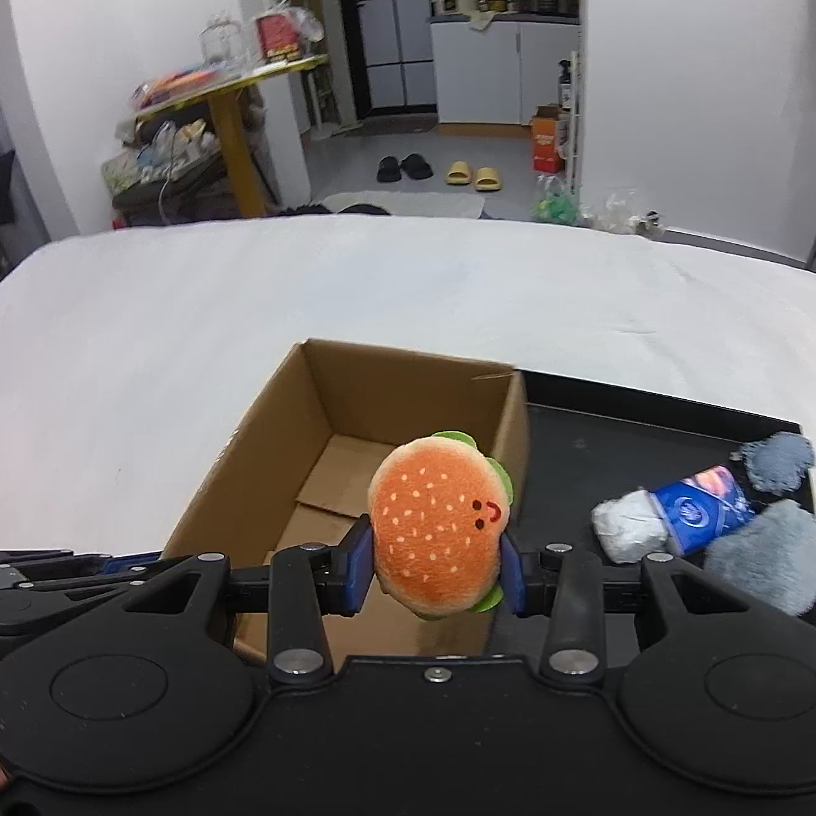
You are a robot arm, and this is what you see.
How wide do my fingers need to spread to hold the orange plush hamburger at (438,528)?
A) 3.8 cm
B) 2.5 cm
A)
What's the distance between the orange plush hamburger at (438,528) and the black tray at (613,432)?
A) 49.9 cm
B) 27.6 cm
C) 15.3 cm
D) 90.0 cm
B)
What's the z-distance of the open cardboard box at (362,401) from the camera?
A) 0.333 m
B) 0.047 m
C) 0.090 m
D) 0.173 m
A)
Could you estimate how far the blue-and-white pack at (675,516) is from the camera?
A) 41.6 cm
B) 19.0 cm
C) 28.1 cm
C)
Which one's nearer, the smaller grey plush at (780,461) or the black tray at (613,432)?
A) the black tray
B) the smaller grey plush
B)
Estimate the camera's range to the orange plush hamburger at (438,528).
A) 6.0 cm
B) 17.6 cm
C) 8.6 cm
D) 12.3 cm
D)
